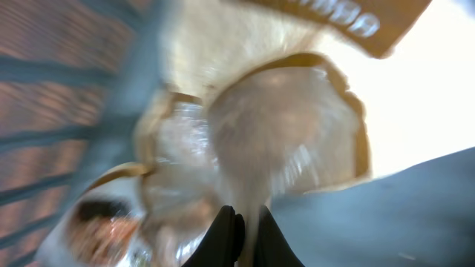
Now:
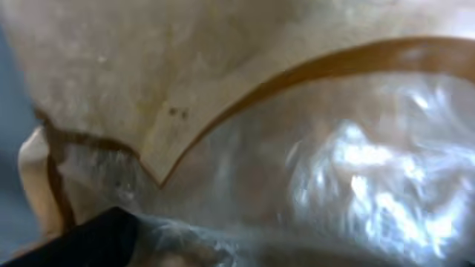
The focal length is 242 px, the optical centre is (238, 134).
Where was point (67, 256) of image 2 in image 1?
on the gripper
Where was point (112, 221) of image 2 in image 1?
on the gripper
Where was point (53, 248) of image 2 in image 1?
on the gripper
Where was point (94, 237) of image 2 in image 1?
on the gripper
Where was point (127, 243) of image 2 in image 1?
on the gripper
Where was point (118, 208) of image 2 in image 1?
on the gripper
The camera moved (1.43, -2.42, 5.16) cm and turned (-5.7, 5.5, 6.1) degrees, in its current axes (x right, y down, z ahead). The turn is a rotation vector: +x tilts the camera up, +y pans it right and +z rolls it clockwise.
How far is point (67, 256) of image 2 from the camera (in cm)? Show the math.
Same point in image 1: it moves with the camera, so can't triangulate
Depth by eye ~ 6.1 cm
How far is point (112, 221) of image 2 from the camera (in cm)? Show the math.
Same point in image 1: it moves with the camera, so can't triangulate
Depth by eye ~ 8.1 cm
